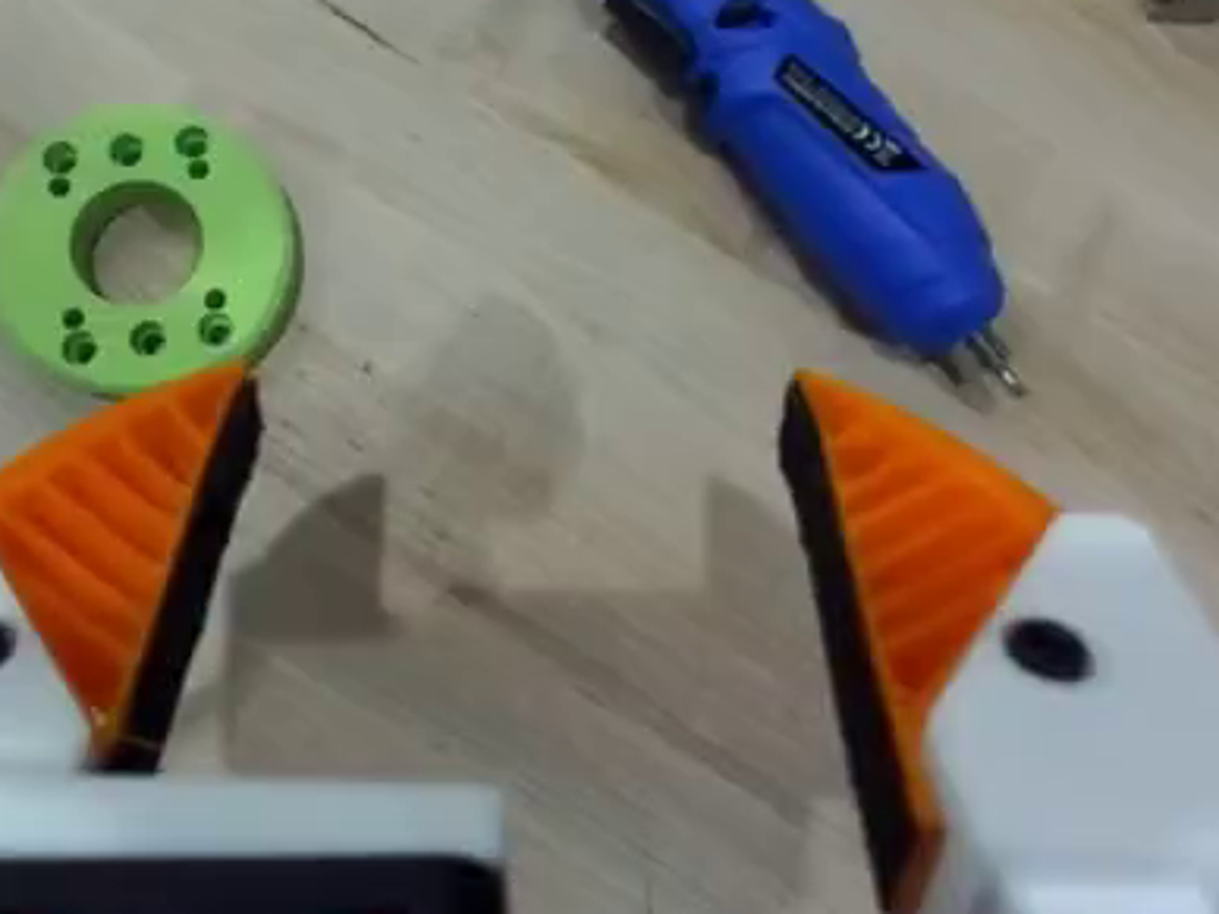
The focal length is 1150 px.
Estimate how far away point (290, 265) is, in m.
0.337
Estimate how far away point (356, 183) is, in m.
0.362
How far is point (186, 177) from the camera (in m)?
0.338
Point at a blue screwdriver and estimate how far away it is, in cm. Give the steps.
Position in the image: (768, 67)
Endpoints: (716, 155), (855, 52)
Apparent span = √((855 - 716)² + (155 - 52)²) = 173 px
Physical span ≈ 5.0 cm
Depth = focal length · physical span / apparent span = 1150 · 5.0 / 173 = 33.2 cm
